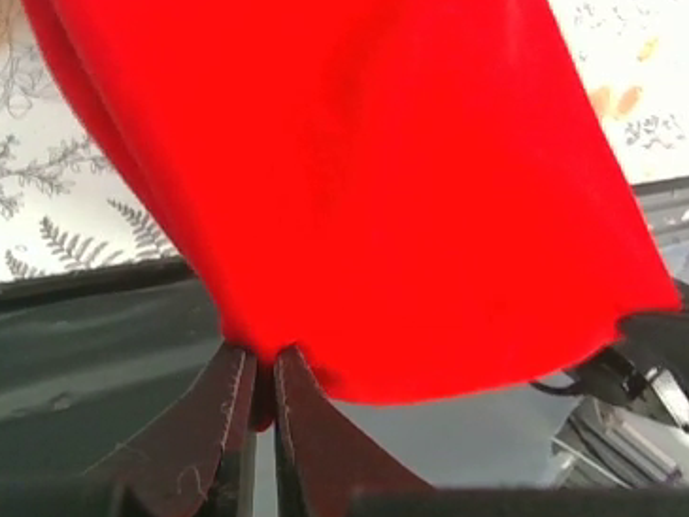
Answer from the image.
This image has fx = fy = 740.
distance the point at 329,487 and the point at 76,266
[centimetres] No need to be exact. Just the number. 27
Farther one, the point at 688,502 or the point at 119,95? point at 119,95
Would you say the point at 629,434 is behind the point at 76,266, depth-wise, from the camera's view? Yep
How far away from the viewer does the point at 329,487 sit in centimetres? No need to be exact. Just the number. 7
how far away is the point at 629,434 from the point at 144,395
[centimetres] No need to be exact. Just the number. 60
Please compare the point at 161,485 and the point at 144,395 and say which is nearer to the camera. point at 161,485
